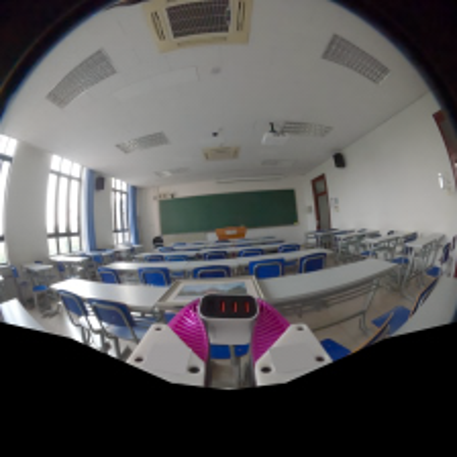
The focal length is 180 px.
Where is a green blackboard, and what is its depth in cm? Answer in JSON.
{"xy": [262, 209], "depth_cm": 691.4}
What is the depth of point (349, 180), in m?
4.071
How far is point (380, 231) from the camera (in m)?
3.025
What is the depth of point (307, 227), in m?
7.002
